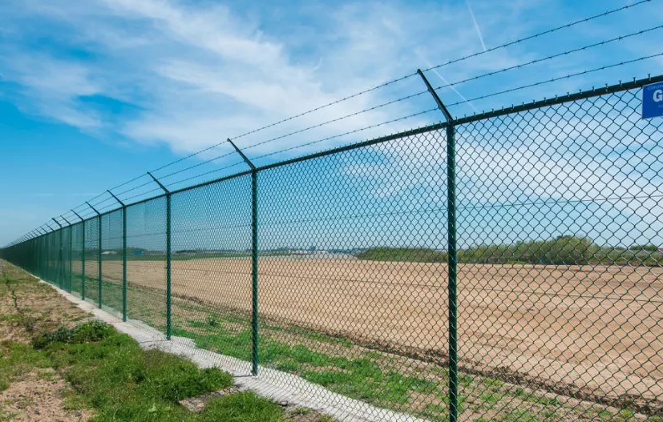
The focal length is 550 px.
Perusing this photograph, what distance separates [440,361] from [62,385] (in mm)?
4716

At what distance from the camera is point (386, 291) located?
1684cm

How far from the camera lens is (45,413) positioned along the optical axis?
542 cm

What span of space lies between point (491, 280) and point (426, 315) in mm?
9188

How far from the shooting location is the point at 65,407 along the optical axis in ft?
18.3

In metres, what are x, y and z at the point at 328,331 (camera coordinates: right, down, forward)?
(-0.05, 2.30, 10.40)

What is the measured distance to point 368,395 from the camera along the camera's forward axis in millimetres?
5605

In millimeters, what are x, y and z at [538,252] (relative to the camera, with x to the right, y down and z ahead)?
(1478, 302, 3828)

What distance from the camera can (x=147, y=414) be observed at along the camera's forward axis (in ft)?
16.4

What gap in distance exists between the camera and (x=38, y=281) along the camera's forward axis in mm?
28146

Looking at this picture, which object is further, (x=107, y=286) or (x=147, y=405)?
(x=107, y=286)

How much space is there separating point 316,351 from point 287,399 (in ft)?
9.43

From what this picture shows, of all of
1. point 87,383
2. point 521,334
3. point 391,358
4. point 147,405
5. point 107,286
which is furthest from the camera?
point 107,286

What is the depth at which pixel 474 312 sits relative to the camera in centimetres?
1405

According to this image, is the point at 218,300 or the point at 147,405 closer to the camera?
the point at 147,405

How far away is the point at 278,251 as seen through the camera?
21.4ft

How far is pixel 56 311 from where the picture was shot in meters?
13.7

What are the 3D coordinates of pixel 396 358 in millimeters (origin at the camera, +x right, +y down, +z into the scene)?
(930, 2105, 7685)

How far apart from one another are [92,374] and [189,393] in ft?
5.53

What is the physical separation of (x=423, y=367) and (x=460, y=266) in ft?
10.1

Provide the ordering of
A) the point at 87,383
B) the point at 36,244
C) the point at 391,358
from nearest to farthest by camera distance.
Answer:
the point at 87,383 < the point at 391,358 < the point at 36,244

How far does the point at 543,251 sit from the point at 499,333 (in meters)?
7.26
